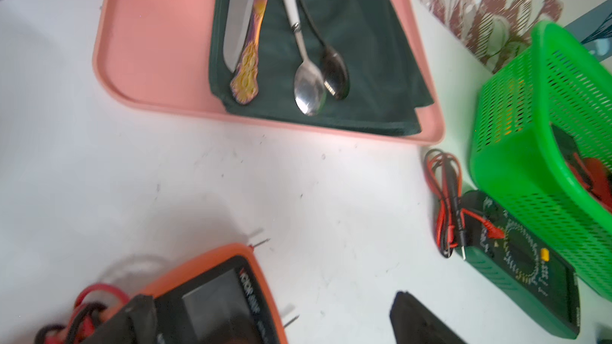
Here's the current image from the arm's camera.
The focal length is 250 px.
TCP-closest the orange multimeter at pixel (226, 307) or the green multimeter at pixel (519, 272) - the orange multimeter
